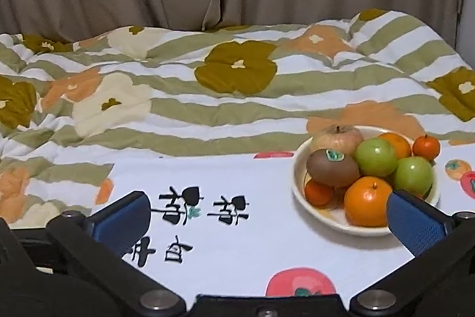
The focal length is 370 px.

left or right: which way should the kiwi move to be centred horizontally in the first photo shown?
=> left
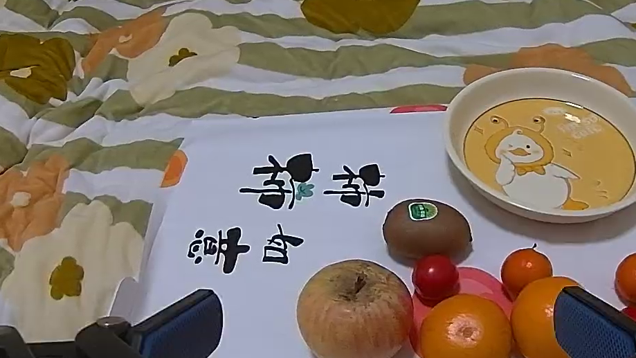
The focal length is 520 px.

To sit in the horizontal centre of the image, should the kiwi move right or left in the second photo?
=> left
